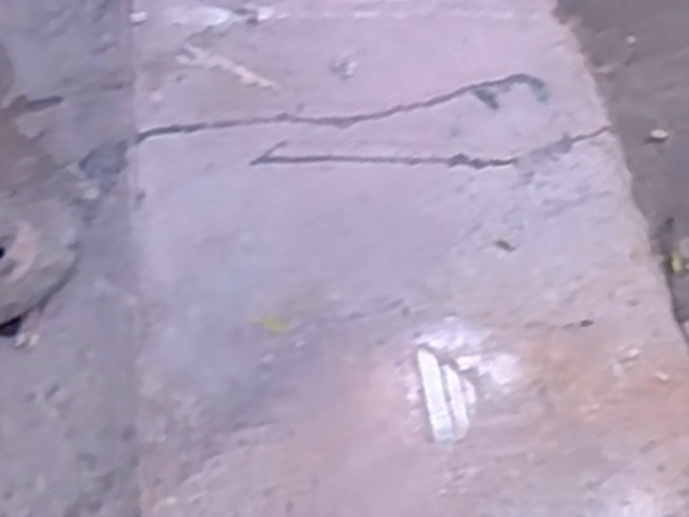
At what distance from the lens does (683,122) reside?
6.233ft

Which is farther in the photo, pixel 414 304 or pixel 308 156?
pixel 308 156

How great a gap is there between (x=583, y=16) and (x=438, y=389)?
891 millimetres

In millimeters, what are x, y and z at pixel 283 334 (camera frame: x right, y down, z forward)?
(-95, 122, 1740)

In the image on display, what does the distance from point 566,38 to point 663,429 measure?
0.853m

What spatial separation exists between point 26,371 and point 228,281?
33.6 cm

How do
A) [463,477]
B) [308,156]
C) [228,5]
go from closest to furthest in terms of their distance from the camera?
[463,477]
[308,156]
[228,5]

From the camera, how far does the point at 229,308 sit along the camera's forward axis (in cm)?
176.8

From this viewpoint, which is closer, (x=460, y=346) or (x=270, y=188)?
(x=460, y=346)

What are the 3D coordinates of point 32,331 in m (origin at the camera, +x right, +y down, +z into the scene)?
(-0.491, 0.114, 1.784)

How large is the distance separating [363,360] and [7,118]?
32.97 inches

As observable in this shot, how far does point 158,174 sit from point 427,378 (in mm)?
610

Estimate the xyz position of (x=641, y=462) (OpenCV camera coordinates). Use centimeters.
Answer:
(46.1, 31.9, 160.3)

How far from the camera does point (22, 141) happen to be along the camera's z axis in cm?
200.4

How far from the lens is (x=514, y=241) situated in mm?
1821

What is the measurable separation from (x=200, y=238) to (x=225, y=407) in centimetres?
31.9

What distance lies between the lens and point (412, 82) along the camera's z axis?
6.626 ft

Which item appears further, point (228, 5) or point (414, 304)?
point (228, 5)

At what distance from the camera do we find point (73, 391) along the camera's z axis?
5.657 feet

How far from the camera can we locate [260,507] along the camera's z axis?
1.581m

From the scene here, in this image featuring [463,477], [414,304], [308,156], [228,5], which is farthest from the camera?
[228,5]

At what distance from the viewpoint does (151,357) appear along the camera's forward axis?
1.723m

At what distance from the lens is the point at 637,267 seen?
5.848 feet
